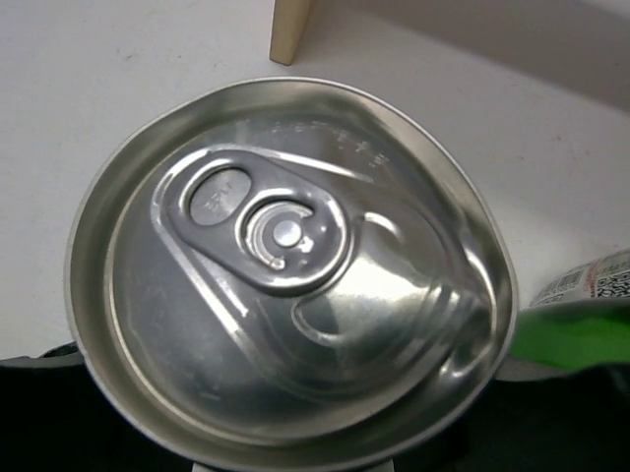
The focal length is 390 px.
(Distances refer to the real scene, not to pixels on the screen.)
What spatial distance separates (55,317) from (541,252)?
266mm

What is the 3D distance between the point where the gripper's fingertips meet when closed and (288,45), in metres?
0.163

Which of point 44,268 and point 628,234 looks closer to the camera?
point 44,268

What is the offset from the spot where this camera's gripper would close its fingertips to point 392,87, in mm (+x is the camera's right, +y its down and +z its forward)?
(60, -121, 112)

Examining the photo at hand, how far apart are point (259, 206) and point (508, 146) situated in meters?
0.237

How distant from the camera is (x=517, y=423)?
0.098 ft

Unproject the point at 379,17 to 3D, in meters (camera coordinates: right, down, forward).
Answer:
(0.049, -0.165, 0.284)

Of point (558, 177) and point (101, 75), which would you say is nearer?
point (101, 75)

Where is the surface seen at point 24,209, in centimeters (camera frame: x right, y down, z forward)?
(-14.1, -1.4, 18.6)

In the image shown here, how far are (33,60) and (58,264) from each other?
0.125 m

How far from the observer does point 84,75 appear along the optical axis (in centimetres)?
22.0

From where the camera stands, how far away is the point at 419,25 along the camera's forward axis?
0.290 meters

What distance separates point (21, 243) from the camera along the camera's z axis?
180 millimetres

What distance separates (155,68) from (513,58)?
26.2 centimetres

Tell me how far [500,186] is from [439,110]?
65mm

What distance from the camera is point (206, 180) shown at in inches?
3.40

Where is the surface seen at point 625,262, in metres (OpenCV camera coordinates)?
(0.137, 0.010, 0.167)

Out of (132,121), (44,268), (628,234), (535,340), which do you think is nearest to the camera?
(535,340)

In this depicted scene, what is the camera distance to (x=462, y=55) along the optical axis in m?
0.287

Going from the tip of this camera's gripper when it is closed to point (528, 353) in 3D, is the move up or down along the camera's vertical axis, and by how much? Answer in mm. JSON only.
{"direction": "down", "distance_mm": 20}

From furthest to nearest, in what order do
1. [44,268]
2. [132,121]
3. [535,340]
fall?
[132,121] → [44,268] → [535,340]

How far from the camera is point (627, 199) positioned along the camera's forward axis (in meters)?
0.266

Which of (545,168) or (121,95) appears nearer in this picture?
(121,95)

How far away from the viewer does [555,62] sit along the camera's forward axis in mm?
305

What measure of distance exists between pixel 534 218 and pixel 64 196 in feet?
0.890

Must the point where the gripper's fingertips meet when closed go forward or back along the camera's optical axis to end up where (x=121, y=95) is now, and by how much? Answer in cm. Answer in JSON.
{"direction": "forward", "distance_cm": 7.0}

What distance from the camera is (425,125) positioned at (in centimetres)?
25.5
